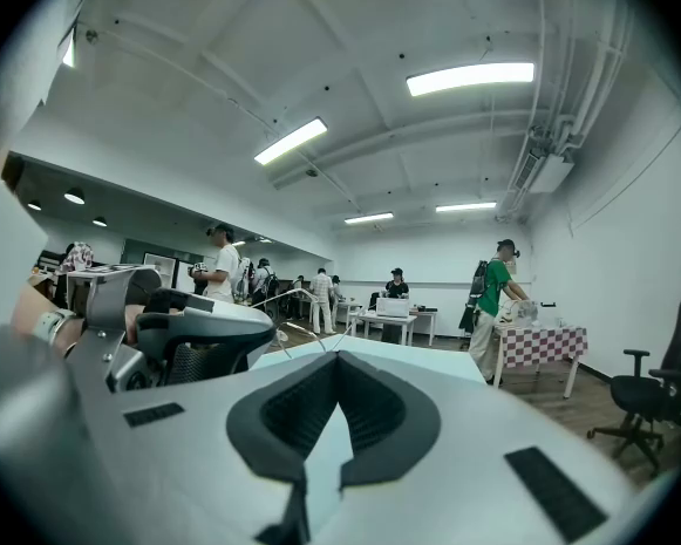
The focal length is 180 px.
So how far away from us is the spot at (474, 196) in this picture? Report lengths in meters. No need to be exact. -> From the viewpoint of this photo, the spot at (474, 196) is 3.13 meters away.
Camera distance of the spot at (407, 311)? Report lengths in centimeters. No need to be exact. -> The camera is separated from the spot at (407, 311) by 233 centimeters.
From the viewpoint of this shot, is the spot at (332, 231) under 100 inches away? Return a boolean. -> false
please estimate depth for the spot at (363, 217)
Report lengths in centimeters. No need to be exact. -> In this image, the depth of the spot at (363, 217) is roughly 411 centimeters.
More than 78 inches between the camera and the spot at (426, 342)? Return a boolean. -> true
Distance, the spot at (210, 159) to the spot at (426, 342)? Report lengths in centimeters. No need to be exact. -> A string stretched from the spot at (210, 159) to the spot at (426, 342) would measure 588 centimeters.
